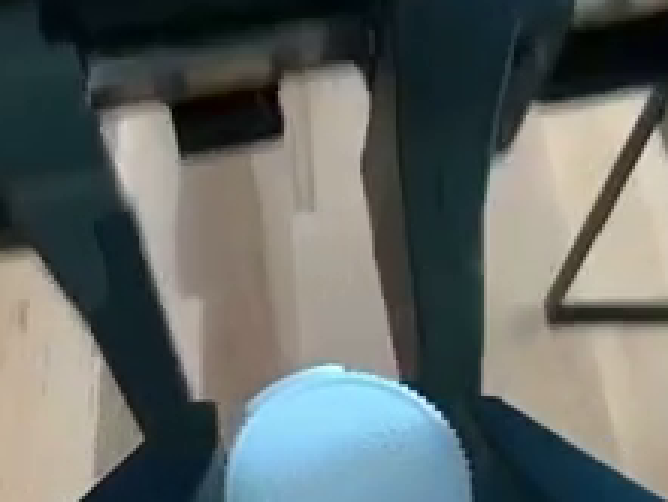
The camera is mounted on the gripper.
Measured from the camera, the spot at (509, 89) is 167mm away.
The spot at (185, 285) and the spot at (509, 189) are 171mm apart.
The distance between the lens and the spot at (509, 189) is 503mm.
Of the spot at (624, 464) and the spot at (454, 264), the one sitting further away is the spot at (624, 464).
The spot at (185, 285) is at a depth of 453mm.
In this image, the depth of the spot at (542, 303) is roughly 466mm.
The distance between the lens and the spot at (569, 424) is 433mm.
